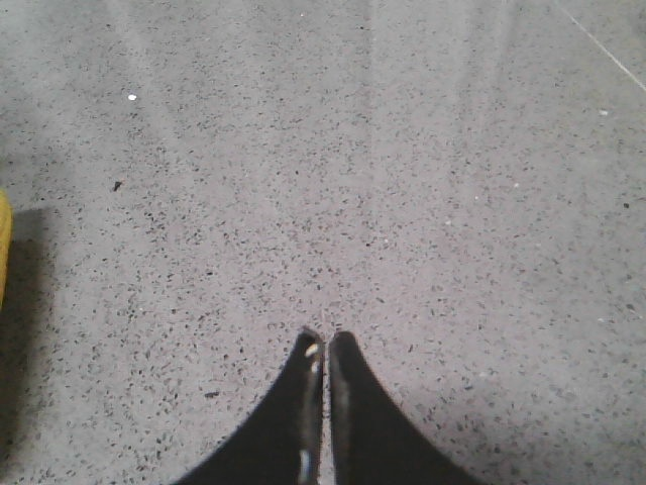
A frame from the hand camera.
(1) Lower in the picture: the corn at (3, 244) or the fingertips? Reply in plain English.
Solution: In the picture, the fingertips appear lower than the corn at (3, 244).
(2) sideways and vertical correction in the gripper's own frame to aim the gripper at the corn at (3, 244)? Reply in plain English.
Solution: It's 159mm to the left and 22mm down.
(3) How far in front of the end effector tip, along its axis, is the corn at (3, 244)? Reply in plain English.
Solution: Looks like 133mm.
